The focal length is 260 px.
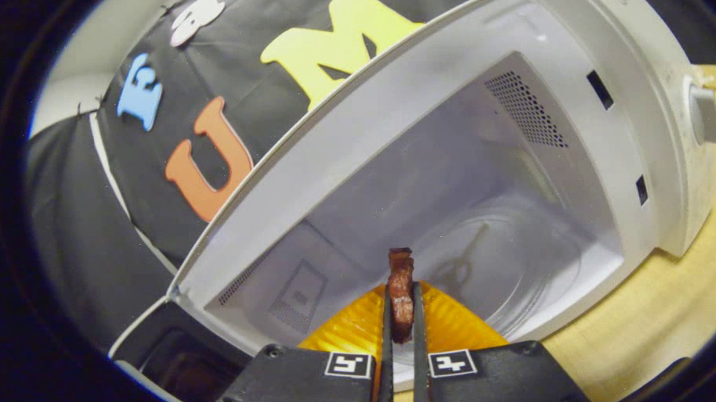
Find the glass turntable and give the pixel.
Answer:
[515, 274]

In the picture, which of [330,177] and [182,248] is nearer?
[330,177]

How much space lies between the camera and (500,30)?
0.07m

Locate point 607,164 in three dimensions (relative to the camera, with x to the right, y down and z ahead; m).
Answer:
(0.127, -0.019, 0.080)

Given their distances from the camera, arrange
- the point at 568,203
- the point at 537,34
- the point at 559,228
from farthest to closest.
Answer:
the point at 559,228
the point at 568,203
the point at 537,34

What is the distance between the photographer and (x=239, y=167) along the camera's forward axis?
55.2 centimetres

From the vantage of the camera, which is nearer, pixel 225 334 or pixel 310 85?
pixel 225 334

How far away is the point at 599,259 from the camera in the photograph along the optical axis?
118 mm

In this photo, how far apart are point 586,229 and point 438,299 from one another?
140 mm

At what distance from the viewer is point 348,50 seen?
471mm

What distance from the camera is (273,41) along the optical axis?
1.601ft

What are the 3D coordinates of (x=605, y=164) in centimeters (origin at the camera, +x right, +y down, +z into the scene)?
(12.6, -1.9, 8.0)

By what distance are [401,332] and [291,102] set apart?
551 mm

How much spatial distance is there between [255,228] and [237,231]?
12 millimetres

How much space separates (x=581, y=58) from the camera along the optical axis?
61mm

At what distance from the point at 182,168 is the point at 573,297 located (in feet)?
2.57

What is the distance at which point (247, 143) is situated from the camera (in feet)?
1.78

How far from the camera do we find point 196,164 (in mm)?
552
